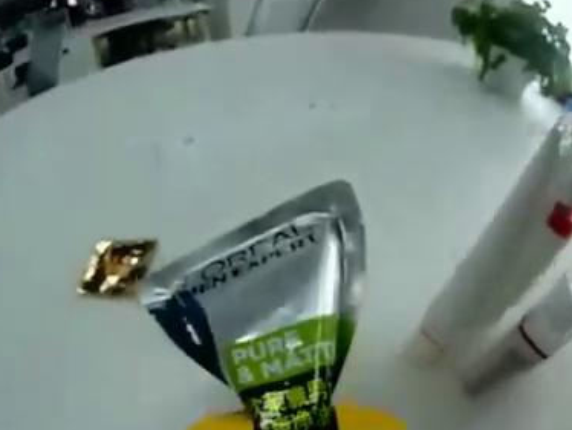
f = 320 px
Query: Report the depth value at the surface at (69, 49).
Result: ~1477 mm.
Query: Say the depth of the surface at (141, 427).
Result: ~162 mm.
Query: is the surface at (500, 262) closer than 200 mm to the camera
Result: Yes.
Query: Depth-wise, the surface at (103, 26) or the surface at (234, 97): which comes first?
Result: The surface at (234, 97).
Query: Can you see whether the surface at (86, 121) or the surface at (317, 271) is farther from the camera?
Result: The surface at (86, 121).
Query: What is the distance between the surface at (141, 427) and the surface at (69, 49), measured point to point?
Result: ~2151 mm.
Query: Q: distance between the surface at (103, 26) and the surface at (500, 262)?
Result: ~2733 mm.
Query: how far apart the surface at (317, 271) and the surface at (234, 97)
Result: ~481 mm.
